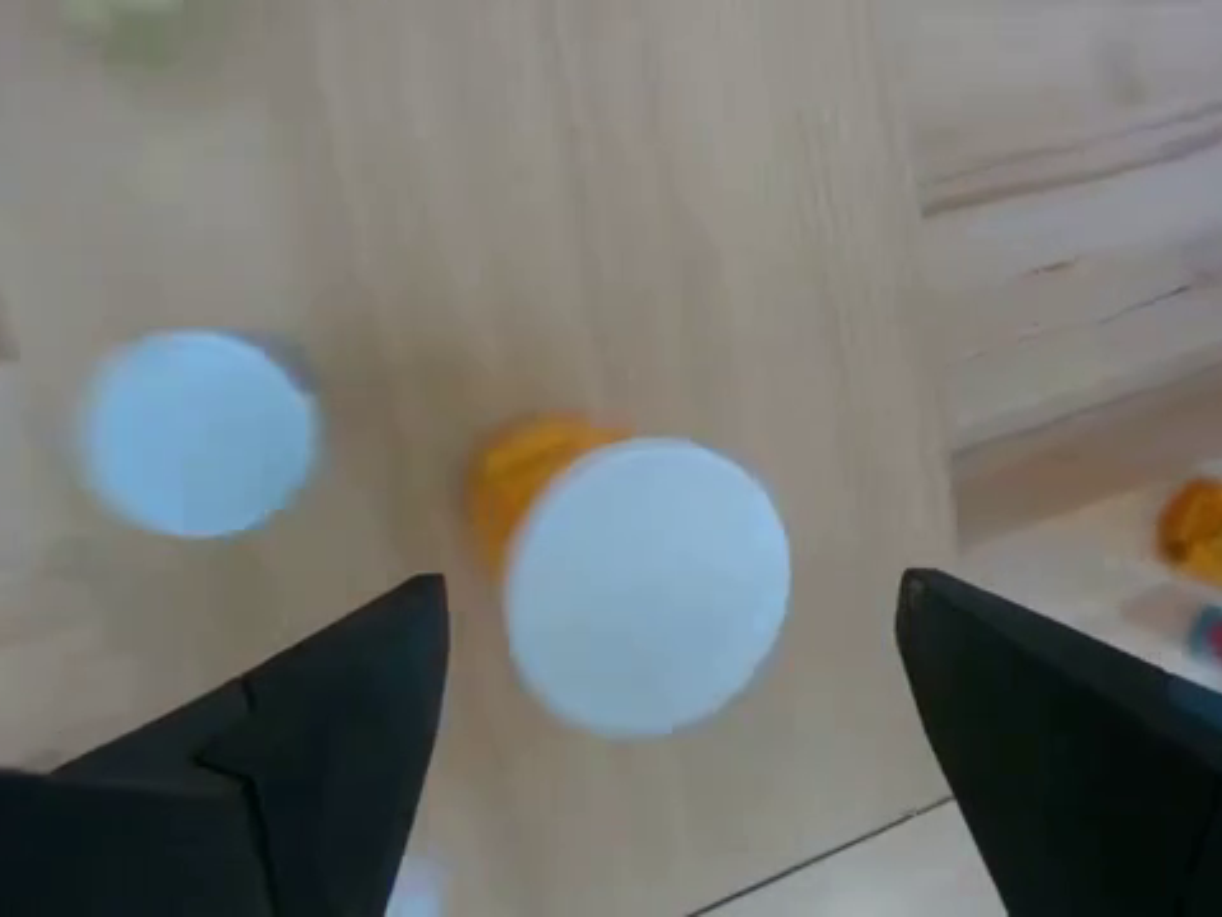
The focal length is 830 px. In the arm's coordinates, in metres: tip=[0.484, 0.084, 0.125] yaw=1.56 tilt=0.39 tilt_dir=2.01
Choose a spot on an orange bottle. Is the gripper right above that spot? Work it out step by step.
Orange bottle: pixel (630, 574)
Where the gripper would land: (643, 586)
Gap right in the picture ≈ -0.002 m
Gap up in the picture ≈ 0.002 m
Picture right, in the arm's axes = (cos(yaw), sin(yaw)) = (cos(1.56), sin(1.56)) = (0.011, 1.000)
Picture up, in the arm's axes = (-sin(yaw), cos(yaw)) = (-1.000, 0.011)
Move = gap right * picture right + gap up * picture up = -0.002 * (0.011, 1.000) + 0.002 * (-1.000, 0.011) = (-0.002, -0.002) m
Target = tip + move = (0.484, 0.084) + (-0.002, -0.002) = (0.482, 0.082) m
Distance to move = sqrt((-0.002)^2 + (-0.002)^2) = 0.003 m
Lined up (within 0.02 m)? 0.003 < 0.02, so yes
